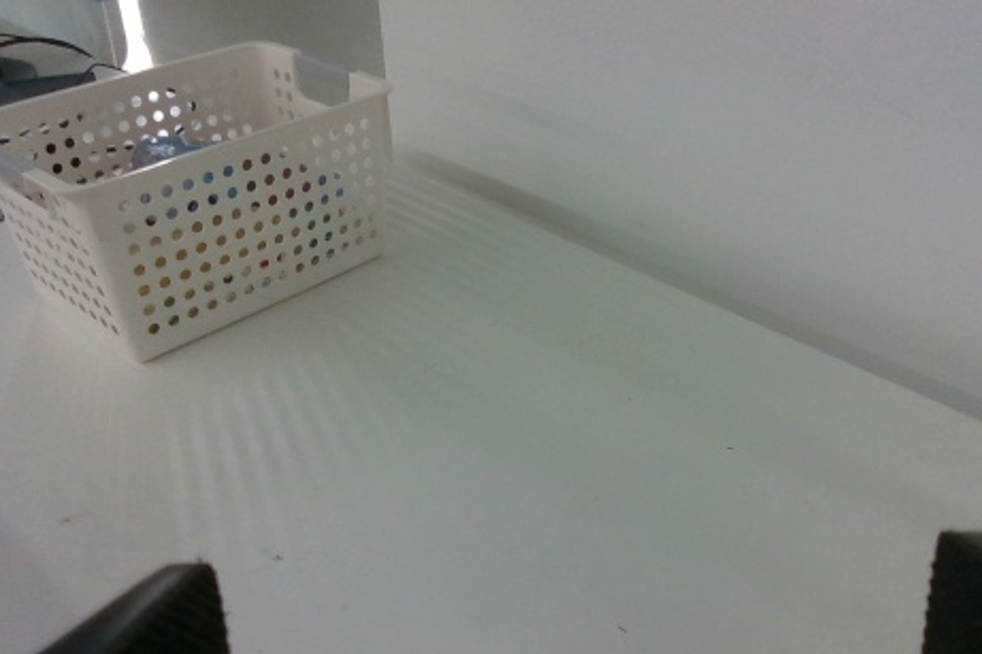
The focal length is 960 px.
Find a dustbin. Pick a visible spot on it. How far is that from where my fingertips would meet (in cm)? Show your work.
Where the fingertips would meet: pixel (587, 647), depth ~ 11.9 cm
Dustbin: pixel (226, 235), depth ~ 71.1 cm
Ahead = object depth - fingertip depth = 71.1 - 11.9 = 59.2 cm
Right of the fingertips ~ -22.9 cm
Down from the fingertips ~ -14.5 cm
Distance = sqrt(ahead**2 + right**2 + down**2) = sqrt(59.2**2 + (-22.9)**2 + (-14.5)**2) = 65.1 cm
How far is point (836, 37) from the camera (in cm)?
65.6
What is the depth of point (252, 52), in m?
0.850
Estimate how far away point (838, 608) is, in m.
0.509
